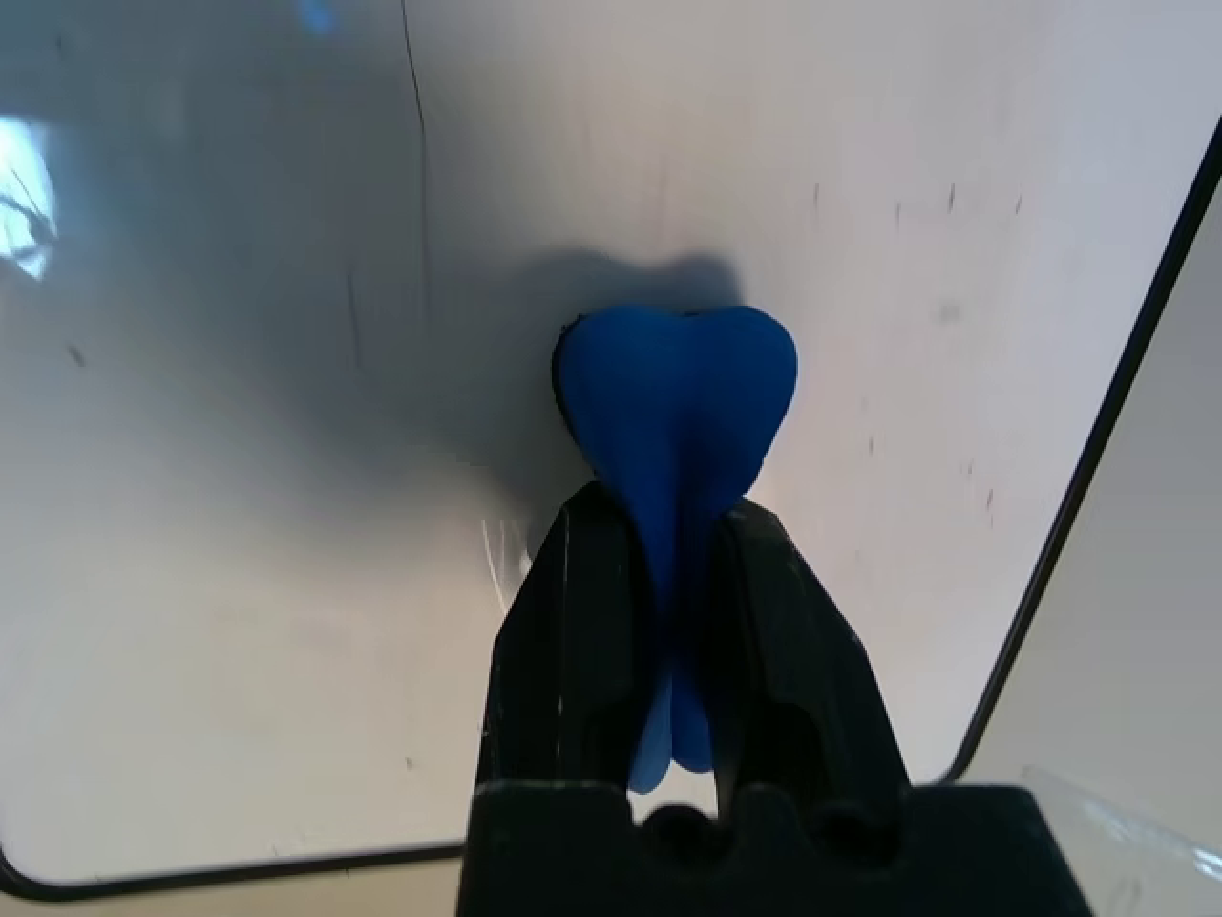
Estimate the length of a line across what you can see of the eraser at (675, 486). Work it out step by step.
Actual size ≈ 6.9 cm
Edge pixels: (675, 312), (675, 761)
Apparent size = 761 - 312 = 449 px
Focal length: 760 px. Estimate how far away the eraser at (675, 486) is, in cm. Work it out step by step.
Distance = focal length · actual size / apparent size = 760 · 6.9 / 449 = 11.7 cm
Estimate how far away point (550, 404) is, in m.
0.131
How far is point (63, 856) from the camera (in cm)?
14.0
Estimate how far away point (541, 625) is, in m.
0.090
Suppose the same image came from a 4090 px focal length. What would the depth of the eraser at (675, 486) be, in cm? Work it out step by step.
Distance = focal length · actual size / apparent size = 4090 · 6.9 / 449 = 62.9 cm
